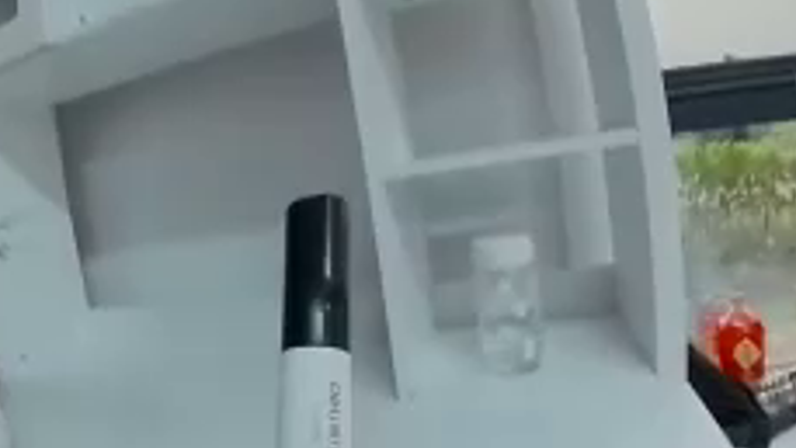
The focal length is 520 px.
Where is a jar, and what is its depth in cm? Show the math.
Position in the image: (505, 265)
Edges: (502, 233), (514, 372)
Span in pixels = √((514 − 502)² + (372 − 233)²) = 140 px
True span ≈ 14.9 cm
Depth = focal length × true span / span in pixels = 520 × 14.9 / 140 = 55.3 cm
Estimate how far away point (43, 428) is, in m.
0.598
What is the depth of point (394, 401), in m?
0.554
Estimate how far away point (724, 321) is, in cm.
97.2
